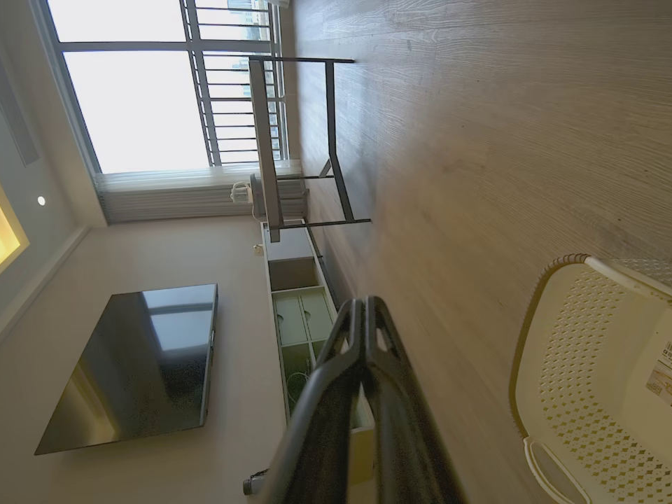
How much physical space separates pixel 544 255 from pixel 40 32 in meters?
3.795

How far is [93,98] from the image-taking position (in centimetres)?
328.8

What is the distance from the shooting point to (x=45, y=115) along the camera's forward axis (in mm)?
2960

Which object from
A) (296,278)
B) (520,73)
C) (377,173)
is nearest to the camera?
(520,73)

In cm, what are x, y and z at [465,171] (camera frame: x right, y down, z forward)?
(35.8, -22.2, 93.4)

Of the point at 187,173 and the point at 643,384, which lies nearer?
the point at 643,384

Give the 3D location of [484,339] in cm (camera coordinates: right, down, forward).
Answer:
(38.8, 22.9, 88.6)

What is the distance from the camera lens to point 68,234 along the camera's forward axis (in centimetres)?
331.9

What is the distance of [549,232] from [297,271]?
188.3 centimetres

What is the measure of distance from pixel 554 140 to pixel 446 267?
1.788ft

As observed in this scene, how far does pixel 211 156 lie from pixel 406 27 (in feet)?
9.679

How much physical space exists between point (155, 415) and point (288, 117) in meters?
2.931

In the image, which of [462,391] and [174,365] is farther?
[174,365]

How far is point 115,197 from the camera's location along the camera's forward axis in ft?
11.480

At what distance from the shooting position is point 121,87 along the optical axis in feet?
10.790

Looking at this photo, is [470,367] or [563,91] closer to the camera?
[563,91]

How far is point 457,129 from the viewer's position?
3.156 ft

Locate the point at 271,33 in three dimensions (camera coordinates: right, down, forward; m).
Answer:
(-0.613, -2.076, 3.298)

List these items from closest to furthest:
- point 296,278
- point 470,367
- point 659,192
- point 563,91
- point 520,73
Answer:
point 659,192, point 563,91, point 520,73, point 470,367, point 296,278

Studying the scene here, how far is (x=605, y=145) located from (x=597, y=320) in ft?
0.926

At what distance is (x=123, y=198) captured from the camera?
3.520m

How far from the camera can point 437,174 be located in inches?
43.79

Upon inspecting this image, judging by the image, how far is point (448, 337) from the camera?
1100mm
